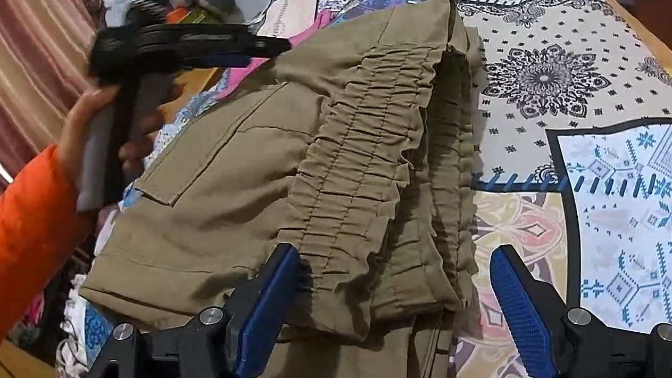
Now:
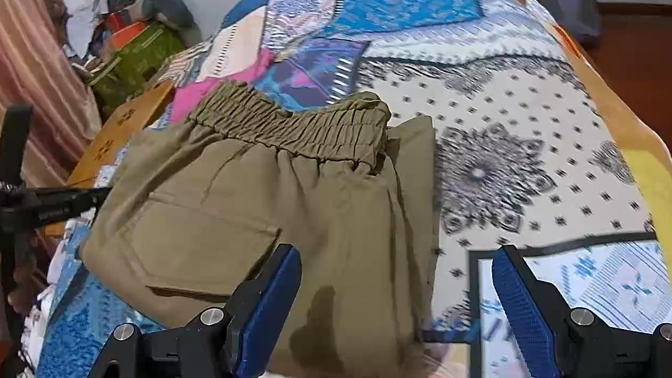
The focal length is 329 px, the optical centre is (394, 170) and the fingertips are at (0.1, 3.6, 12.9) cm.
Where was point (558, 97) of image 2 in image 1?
[603, 25]
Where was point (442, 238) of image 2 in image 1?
[523, 121]
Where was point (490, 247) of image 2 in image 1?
[565, 127]
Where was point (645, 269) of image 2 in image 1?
out of view
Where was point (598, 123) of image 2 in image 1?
[639, 45]
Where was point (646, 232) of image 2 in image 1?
out of view
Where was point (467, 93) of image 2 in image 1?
[525, 24]
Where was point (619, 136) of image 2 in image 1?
[659, 56]
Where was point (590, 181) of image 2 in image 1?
[639, 82]
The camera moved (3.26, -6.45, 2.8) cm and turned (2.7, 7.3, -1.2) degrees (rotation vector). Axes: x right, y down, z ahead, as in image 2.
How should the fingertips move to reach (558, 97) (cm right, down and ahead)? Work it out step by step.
Same point in image 1: (603, 25)
Lens distortion: too large to triangulate
Depth ≈ 26.8 cm
Right of the camera ≈ 15.0 cm
Down from the camera ≈ -6.6 cm
Offset = (right, down, depth) - fingertips = (15.0, -6.6, 26.8) - (0.1, 3.6, 12.9) = (14.9, -10.2, 13.9) cm
Is that point where the fingertips would close? no
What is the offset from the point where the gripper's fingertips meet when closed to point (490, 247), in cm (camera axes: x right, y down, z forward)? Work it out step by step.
Same point in image 1: (565, 127)
Lens distortion: too large to triangulate
Depth ≈ 19.0 cm
Right of the camera ≈ 5.9 cm
Down from the camera ≈ 4.7 cm
Offset = (right, down, depth) - fingertips = (5.9, 4.7, 19.0) - (0.1, 3.6, 12.9) = (5.8, 1.1, 6.1) cm
Is that point where the fingertips would close? no
